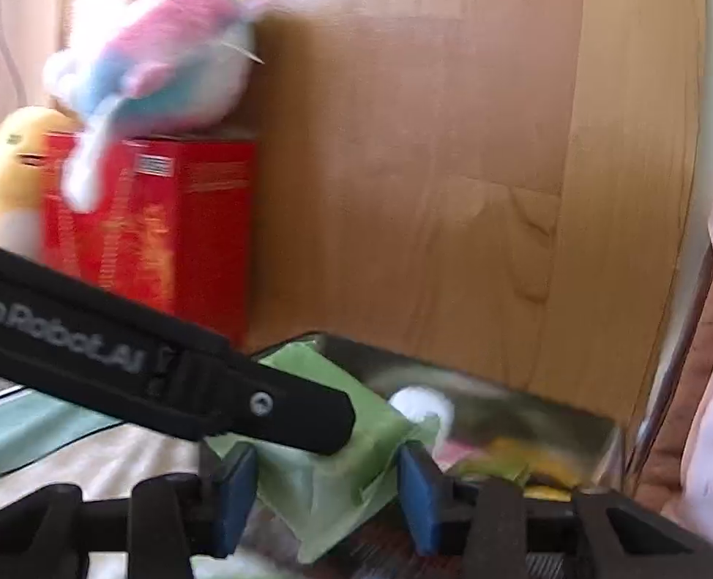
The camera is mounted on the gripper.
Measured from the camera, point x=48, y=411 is 13.3in away.
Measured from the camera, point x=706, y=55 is 11.7in away.
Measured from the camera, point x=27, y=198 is 19.7in away.
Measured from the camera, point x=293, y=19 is 17.3in away.
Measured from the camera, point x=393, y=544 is 8.3in away.
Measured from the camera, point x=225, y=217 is 18.3in away.
